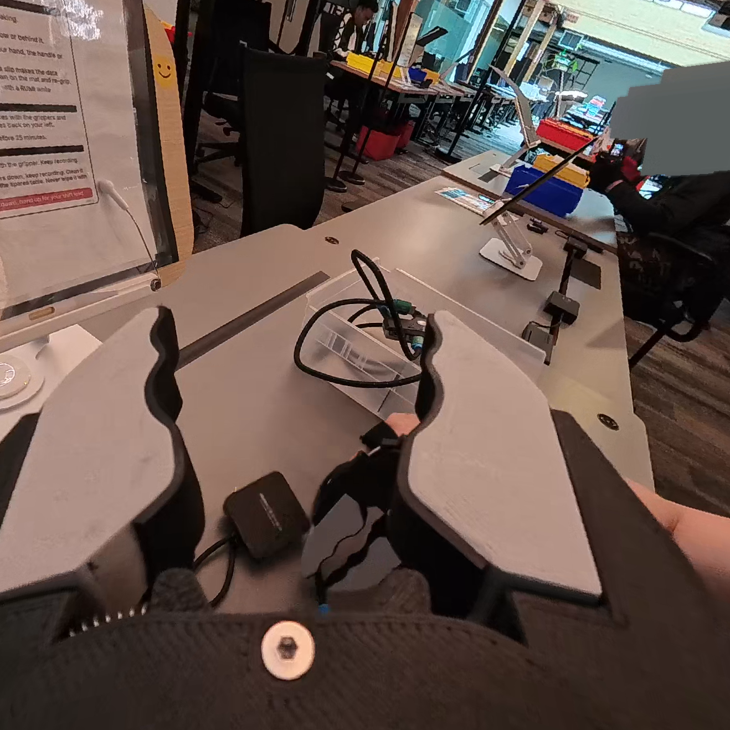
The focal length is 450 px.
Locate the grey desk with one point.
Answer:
(449, 245)

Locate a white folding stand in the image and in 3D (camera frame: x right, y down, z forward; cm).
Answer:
[512,251], at (39.6, -32.6, 130.8)

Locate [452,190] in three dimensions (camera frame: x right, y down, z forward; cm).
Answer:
(32.4, -69.8, 178.6)

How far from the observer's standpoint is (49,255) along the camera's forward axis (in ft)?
0.958

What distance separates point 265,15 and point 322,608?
3343mm

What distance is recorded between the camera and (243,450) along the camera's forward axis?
1.489ft

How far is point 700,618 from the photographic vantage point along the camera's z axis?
0.065 meters

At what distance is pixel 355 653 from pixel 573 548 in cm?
3.6

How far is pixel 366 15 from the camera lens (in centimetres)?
401.9

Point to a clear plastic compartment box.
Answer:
(369, 361)

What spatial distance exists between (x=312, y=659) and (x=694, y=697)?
0.042 meters

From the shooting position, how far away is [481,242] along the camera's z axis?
1417 millimetres

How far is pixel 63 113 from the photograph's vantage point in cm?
27.6

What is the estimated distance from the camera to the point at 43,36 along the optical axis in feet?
0.820

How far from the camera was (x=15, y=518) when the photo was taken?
2.45 inches

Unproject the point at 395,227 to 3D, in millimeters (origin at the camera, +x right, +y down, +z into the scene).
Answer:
(71, -390, 1247)

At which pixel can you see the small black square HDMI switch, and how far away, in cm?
(266, 514), 39.1 cm
